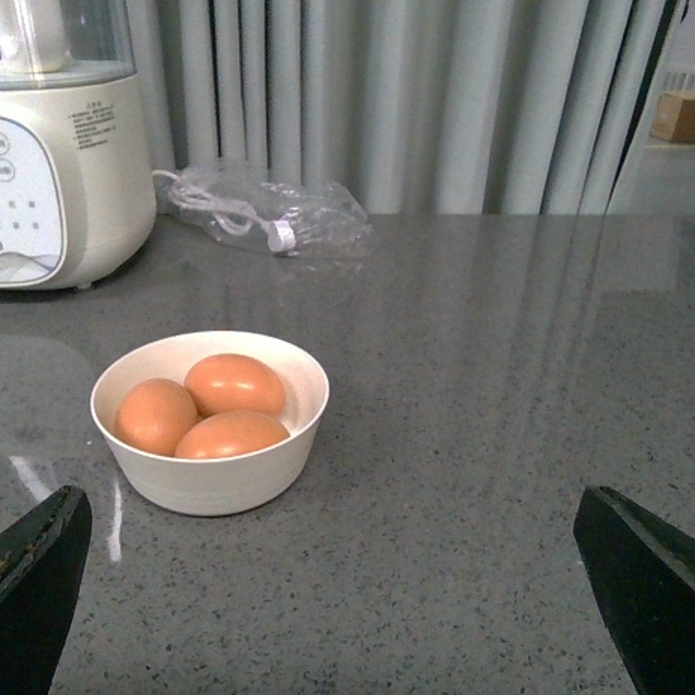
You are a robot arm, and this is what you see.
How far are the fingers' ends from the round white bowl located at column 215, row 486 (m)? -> 0.168 meters
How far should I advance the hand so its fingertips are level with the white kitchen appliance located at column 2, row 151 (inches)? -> 14.4 inches
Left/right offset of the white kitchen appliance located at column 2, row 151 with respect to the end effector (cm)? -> 20.2 centimeters to the left
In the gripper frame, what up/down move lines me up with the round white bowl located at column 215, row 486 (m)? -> 0.106 meters down
